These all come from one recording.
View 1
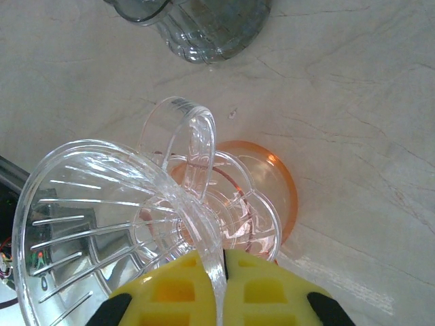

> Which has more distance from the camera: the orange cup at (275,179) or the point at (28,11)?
The point at (28,11).
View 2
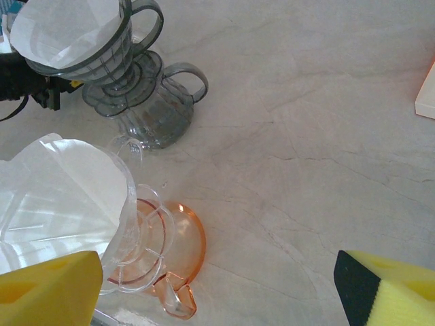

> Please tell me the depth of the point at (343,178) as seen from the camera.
294 millimetres.
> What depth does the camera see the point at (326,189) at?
294 millimetres.
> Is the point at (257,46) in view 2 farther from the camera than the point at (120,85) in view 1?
Yes.
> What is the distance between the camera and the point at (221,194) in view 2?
322 millimetres.
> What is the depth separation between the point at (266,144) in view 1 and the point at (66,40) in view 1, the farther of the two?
99 millimetres.
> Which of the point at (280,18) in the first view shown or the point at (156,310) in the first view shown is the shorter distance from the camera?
The point at (156,310) in the first view shown.
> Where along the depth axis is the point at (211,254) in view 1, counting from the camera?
84 millimetres.
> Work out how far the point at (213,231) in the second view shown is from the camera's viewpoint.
308 millimetres.
